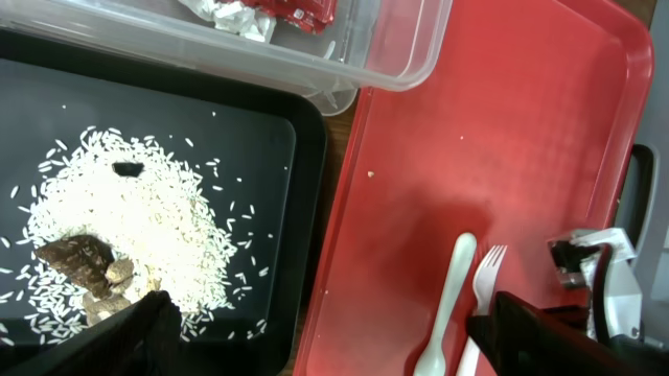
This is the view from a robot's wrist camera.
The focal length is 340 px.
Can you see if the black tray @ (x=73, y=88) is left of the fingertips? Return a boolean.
true
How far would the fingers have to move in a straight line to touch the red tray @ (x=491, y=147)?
256 mm
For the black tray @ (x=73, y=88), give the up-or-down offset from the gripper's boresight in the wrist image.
up 40 mm
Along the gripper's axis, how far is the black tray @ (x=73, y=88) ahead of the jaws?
127 mm
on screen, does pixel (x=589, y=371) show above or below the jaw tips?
below
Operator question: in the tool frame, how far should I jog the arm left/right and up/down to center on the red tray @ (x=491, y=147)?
right 139 mm and down 26 mm
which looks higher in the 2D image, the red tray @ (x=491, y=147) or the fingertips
the red tray @ (x=491, y=147)
